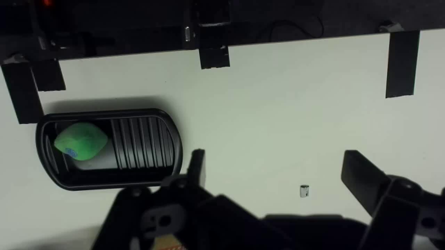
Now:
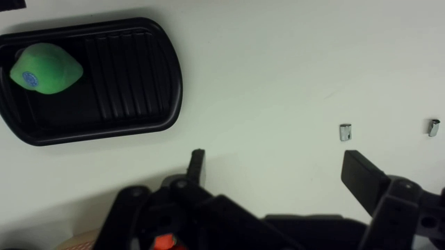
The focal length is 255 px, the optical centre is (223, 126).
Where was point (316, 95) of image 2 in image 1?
[283, 163]
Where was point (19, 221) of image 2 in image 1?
[50, 238]
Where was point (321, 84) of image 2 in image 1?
[288, 156]
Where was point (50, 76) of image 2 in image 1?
[86, 151]
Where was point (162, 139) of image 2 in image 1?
hidden
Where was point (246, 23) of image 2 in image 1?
[234, 111]
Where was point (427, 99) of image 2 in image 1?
hidden
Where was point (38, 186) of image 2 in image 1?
[67, 214]
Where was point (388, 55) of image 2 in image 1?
[339, 139]
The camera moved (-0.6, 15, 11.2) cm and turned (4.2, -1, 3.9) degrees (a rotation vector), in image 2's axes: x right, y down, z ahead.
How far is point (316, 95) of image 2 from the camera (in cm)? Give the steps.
In image 1: (283, 163)
Lens distortion: small
With the camera's turn undone = (283, 163) rotated by (-4.2, 1, -3.9) degrees = (292, 178)
Parallax in y = 178 - 95 = 83 px
Pixels from centre = 178 - 126 = 52 px
Depth = (focal length × move down - pixels from centre × move ahead) / parallax = (255 × 15 - 52 × 11.2) / 83 = (3825 - 582.4) / 83 = 3242.6 / 83 = 39.1 cm
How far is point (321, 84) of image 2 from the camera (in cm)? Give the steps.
In image 1: (288, 156)
Lens distortion: small
With the camera's turn undone = (288, 156) rotated by (-4.2, 1, -3.9) degrees = (296, 171)
Parallax in y = 171 - 84 = 87 px
Pixels from centre = 171 - 126 = 45 px
Depth = (focal length × move down - pixels from centre × move ahead) / parallax = (255 × 15 - 45 × 11.2) / 87 = (3825 - 504) / 87 = 3321 / 87 = 38.2 cm
